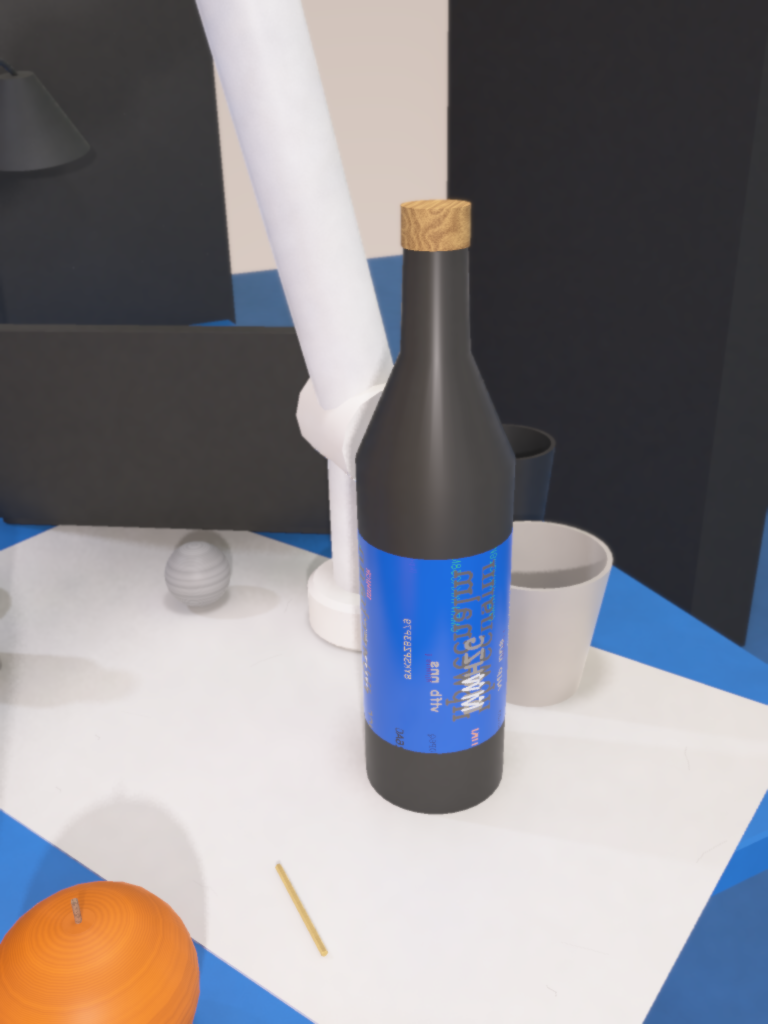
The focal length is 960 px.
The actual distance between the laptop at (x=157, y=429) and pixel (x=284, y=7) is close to 34 centimetres.
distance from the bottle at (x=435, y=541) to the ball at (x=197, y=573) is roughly 29 centimetres
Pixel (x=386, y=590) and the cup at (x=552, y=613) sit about 13 centimetres from each other.
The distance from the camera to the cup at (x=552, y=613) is 54 centimetres.
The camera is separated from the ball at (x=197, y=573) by 67 centimetres.
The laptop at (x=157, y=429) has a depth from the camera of 74 centimetres.
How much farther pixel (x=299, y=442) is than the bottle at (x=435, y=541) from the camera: 30 centimetres.
